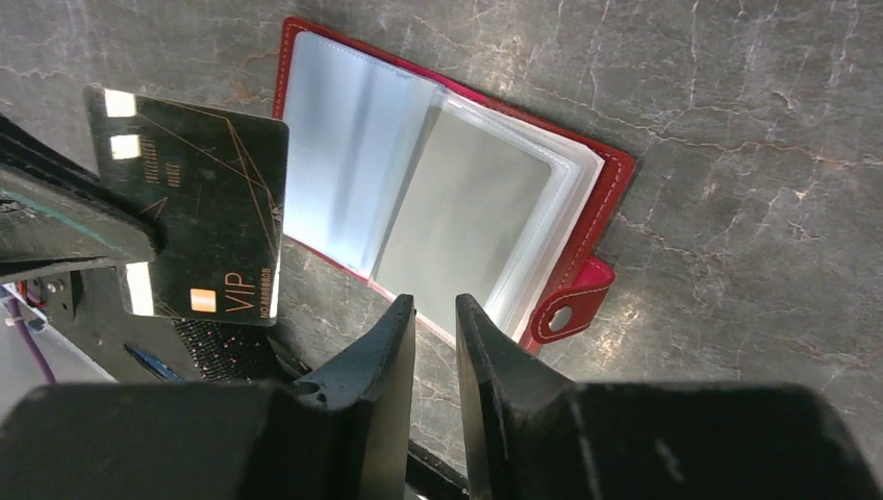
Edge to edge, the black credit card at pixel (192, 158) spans 2.0 in.
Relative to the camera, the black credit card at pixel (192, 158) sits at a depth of 5.4 in.
